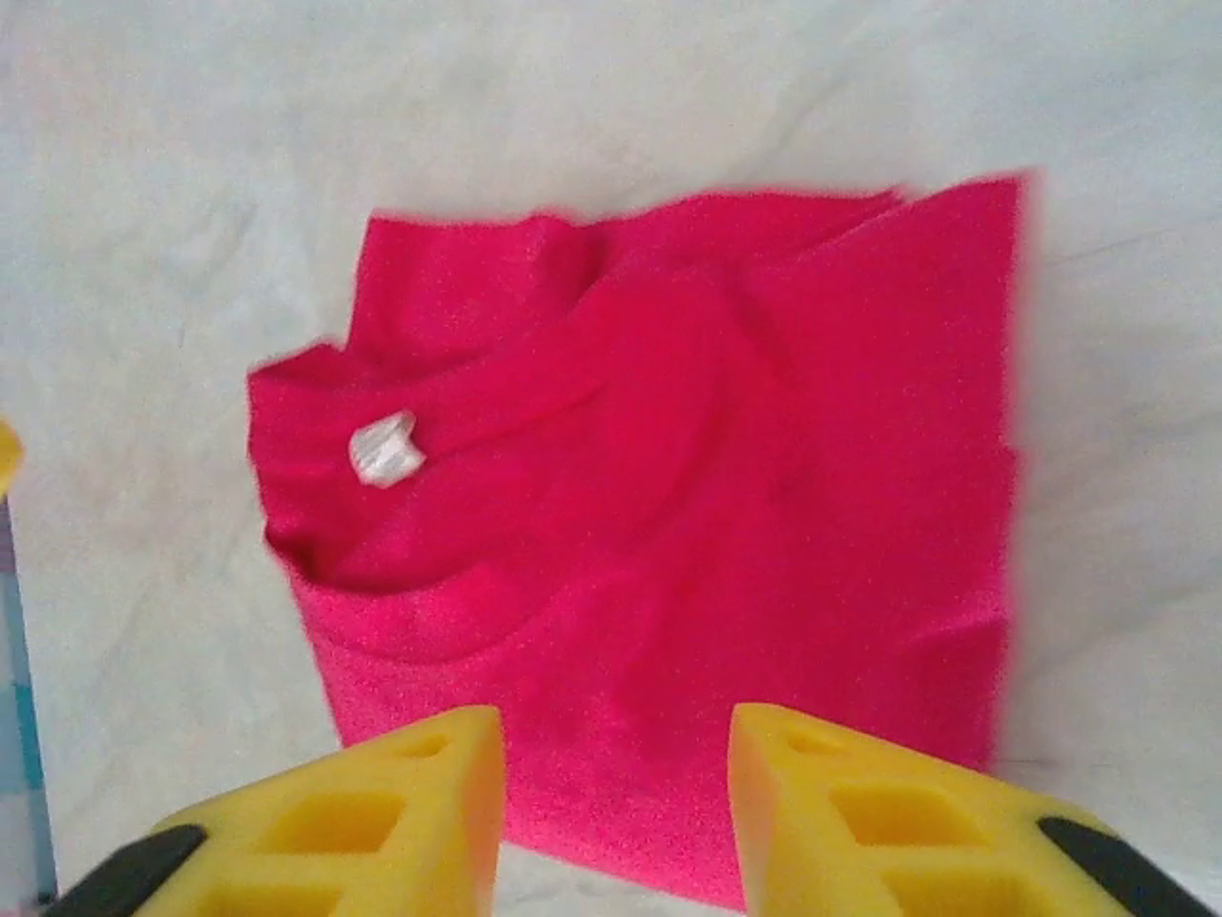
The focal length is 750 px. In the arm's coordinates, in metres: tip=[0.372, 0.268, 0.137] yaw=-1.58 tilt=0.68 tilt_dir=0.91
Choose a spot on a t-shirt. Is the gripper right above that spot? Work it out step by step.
T-shirt: pixel (726, 518)
Where the gripper would land: (837, 585)
Offset right in the picture ~ -0.026 m
Offset up in the picture ~ 0.014 m
Picture right, in the arm's axes = (cos(yaw), sin(yaw)) = (cos(-1.58), sin(-1.58)) = (-0.009, -1.000)
Picture up, in the arm's axes = (-sin(yaw), cos(yaw)) = (1.000, -0.009)
Move = offset right * picture right + offset up * picture up = -0.026 * (-0.009, -1.000) + 0.014 * (1.000, -0.009) = (0.014, 0.026) m
Target = tip + move = (0.372, 0.268) + (0.014, 0.026) = (0.386, 0.294) m
Length of the move = sqrt(0.014**2 + 0.026**2) = 0.030 m
Lined up (within 0.02 m)? 0.030 >= 0.02, so no
